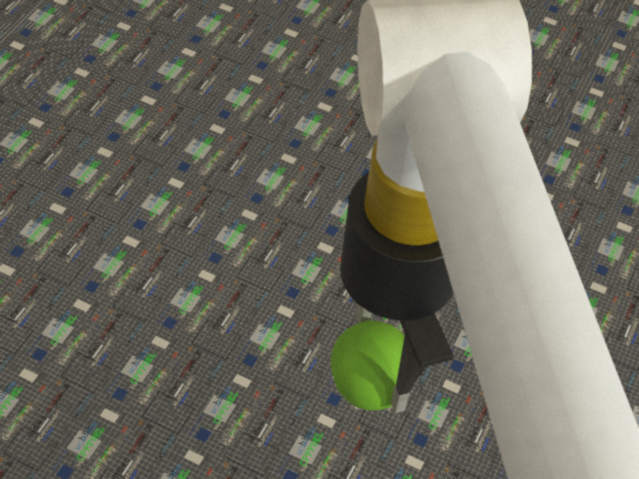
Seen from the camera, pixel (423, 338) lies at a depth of 685 mm.
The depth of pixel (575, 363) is 416 mm.
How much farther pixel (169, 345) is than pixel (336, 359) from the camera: 1073 mm.
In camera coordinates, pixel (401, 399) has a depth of 768 mm.
